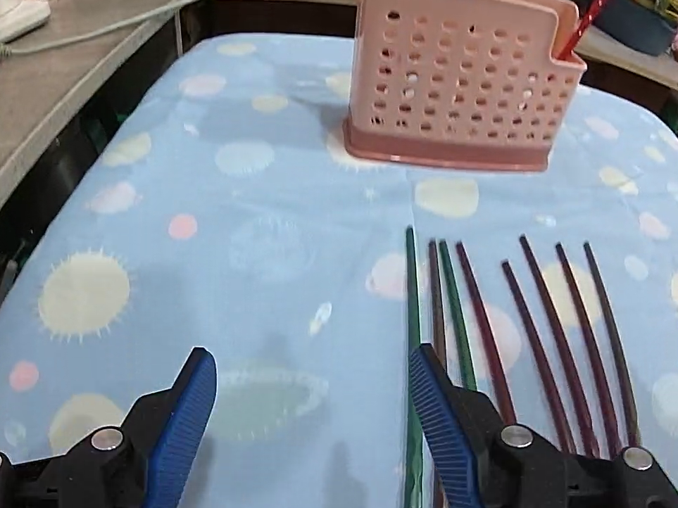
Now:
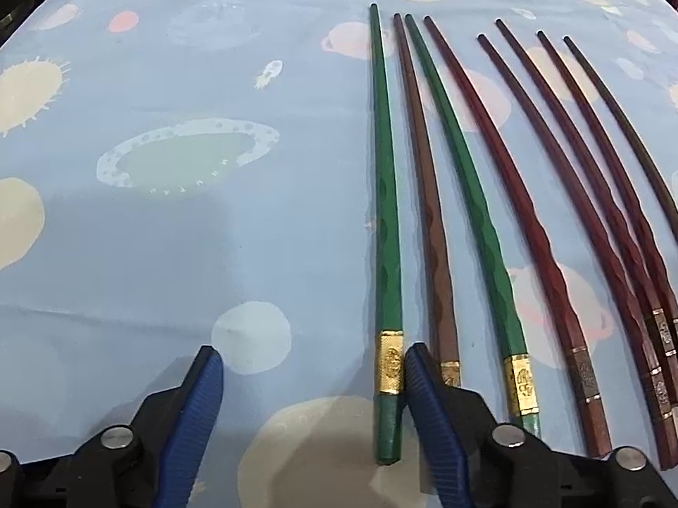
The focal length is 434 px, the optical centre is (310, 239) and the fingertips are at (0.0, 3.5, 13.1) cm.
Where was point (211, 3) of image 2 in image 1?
[266, 218]
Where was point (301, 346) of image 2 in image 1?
out of view
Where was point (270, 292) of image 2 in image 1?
out of view
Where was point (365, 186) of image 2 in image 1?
[398, 438]
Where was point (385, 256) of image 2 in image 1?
[412, 501]
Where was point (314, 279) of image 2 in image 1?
out of view
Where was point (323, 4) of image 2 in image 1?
[367, 227]
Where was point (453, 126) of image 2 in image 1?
[469, 374]
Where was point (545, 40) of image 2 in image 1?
[562, 254]
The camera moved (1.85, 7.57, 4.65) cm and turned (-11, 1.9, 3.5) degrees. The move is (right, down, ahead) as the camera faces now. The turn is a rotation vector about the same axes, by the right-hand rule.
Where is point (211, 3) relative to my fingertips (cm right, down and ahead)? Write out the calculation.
Same point in image 1: (266, 218)
Lens distortion: too large to triangulate
Estimated depth: about 23.2 cm
Right of the camera: about -6.0 cm
Down from the camera: about -14.4 cm
From the fingertips = (right, down, depth) - fingertips = (-6.0, -14.4, 23.2) - (0.0, 3.5, 13.1) = (-6.0, -17.9, 10.1) cm
Would closing now pinch that exact spot? no
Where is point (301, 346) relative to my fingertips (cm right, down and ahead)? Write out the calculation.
Same point in image 1: out of view, so can't triangulate
Estimated depth: about 12.9 cm
Right of the camera = (x - centre x) * depth / focal length = (301 - 310) * 12.9 / 434 = -0.3 cm
Down from the camera = (y - centre y) * depth / focal length = (346 - 239) * 12.9 / 434 = 3.2 cm
From the fingertips = (right, down, depth) - fingertips = (-0.3, 3.2, 12.9) - (0.0, 3.5, 13.1) = (-0.3, -0.3, -0.2) cm
Would closing now pinch that exact spot? yes
